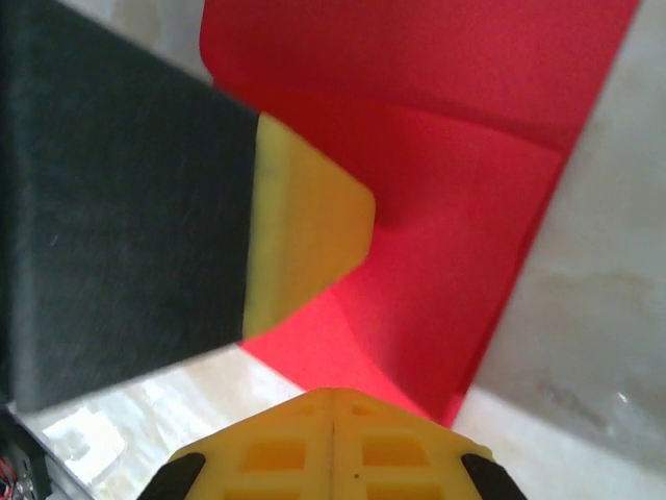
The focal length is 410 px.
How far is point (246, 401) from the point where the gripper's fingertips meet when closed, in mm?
67

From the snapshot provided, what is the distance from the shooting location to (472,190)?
3.38 inches

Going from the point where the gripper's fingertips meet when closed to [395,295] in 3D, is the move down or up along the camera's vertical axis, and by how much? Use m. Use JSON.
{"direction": "up", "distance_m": 0.025}

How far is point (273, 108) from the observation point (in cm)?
10.8

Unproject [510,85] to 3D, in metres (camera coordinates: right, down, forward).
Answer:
(0.034, -0.032, 0.077)

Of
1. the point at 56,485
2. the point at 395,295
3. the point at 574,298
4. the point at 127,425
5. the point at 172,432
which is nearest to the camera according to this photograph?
the point at 574,298

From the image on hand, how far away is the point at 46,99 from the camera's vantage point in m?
0.041

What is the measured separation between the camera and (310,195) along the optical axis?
70 millimetres

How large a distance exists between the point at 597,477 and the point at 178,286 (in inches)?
3.78

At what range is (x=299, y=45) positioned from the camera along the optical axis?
0.098 m

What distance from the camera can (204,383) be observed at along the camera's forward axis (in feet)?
0.528

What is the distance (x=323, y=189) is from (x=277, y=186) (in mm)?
13

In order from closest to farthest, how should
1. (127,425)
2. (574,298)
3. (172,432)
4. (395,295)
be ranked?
1. (574,298)
2. (395,295)
3. (172,432)
4. (127,425)

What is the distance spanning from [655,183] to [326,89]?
0.069 meters

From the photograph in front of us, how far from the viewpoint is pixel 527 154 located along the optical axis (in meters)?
0.079

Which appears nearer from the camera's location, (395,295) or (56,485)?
(395,295)

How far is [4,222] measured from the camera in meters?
0.044

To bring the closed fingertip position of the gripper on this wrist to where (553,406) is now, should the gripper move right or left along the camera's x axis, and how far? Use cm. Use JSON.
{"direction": "right", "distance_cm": 4.8}

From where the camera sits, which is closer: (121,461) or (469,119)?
(469,119)

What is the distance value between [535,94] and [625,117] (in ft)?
0.050

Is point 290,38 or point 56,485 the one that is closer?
point 290,38

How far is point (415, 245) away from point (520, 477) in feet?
0.203

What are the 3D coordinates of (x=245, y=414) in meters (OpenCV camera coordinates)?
(-0.033, 0.059, 0.152)

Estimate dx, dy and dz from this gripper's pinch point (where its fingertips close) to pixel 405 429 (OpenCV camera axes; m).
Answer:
(0.012, -0.005, -0.023)

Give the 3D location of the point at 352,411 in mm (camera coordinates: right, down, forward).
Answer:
(4, 30, 79)

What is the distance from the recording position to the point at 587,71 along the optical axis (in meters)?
0.070
